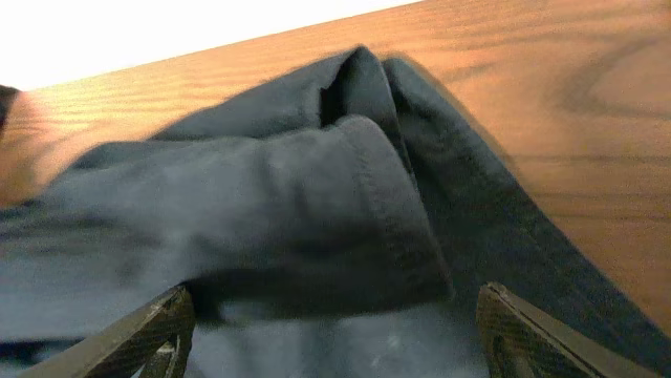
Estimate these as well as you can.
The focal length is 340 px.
Prompt: Does point (448, 202) or point (522, 321) sit farther from the camera?
Response: Point (448, 202).

Prompt: Does point (333, 360) or point (484, 36) sit farther from the camera?
Response: Point (484, 36).

Prompt: Does point (589, 259) or point (210, 105) sit farther from the camera?
Response: Point (210, 105).

Prompt: Estimate the distance from the camera to point (525, 188).
Response: 0.166 m.

Prompt: how far apart point (525, 188) and point (333, 360)
Response: 0.127 m.

